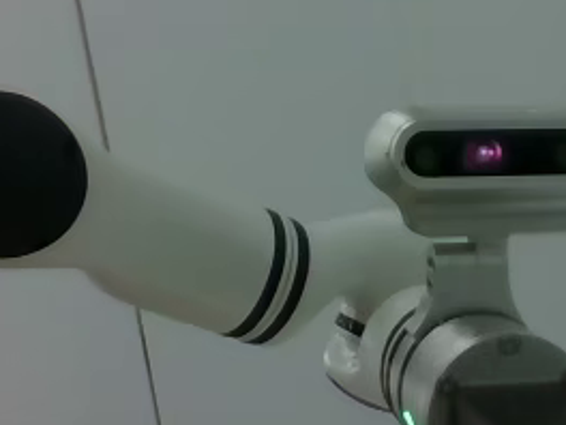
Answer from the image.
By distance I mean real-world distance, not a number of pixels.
Question: How far are point 230,365 and point 273,323 from each other?
Answer: 0.85 meters.

Question: How far are point 318,185 and point 67,104 from each other?
Answer: 0.31 meters.

Question: How far are point 457,303 and point 191,419 from each other?
Answer: 0.95 meters.

